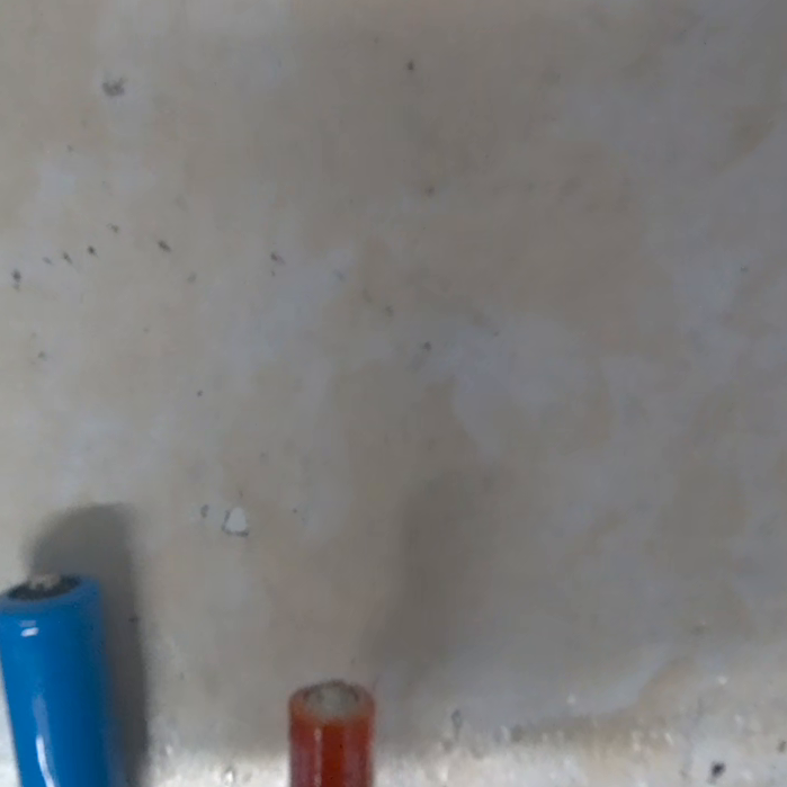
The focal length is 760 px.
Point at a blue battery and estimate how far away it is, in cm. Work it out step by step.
Pixel: (47, 616)
Edges: (19, 772), (118, 758)
Size in pixels = √((118 − 19)² + (772 − 758)²) = 100 px
Actual size ≈ 1.3 cm
Distance = focal length × actual size / size in pixels = 760 × 1.3 / 100 = 9.9 cm
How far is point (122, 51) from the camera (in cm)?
9.6
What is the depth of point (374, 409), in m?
0.106
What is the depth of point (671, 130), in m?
0.101
